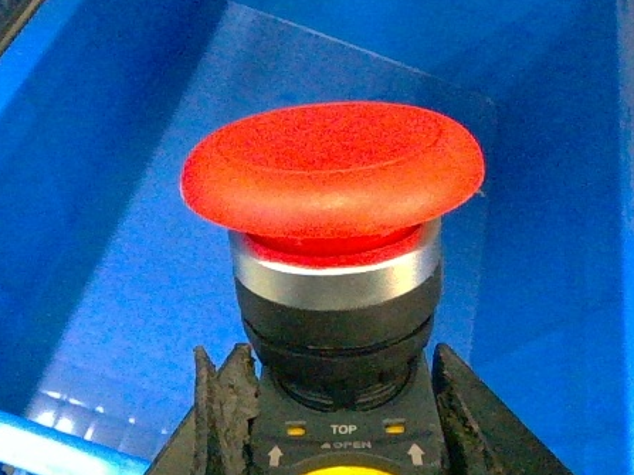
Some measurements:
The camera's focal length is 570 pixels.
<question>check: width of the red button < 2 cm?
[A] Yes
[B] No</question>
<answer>B</answer>
